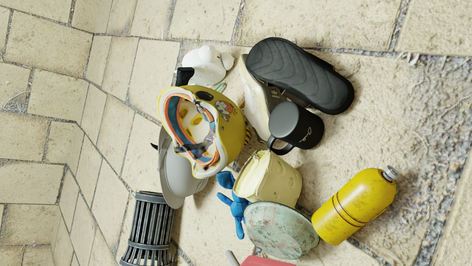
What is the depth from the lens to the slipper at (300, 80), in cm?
72.1
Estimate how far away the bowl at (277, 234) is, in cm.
66.0
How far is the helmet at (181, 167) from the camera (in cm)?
98.1
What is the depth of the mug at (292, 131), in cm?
69.7
